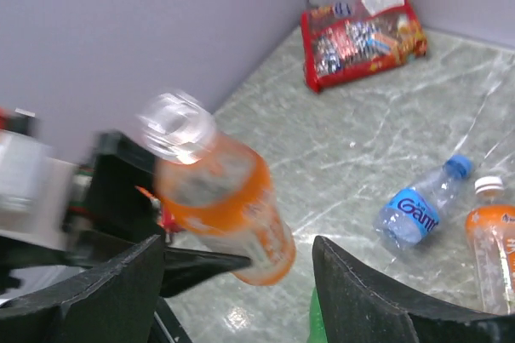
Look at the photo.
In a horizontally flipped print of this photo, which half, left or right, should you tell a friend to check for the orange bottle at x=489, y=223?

Left

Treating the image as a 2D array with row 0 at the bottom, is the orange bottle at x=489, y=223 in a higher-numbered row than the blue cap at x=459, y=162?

No

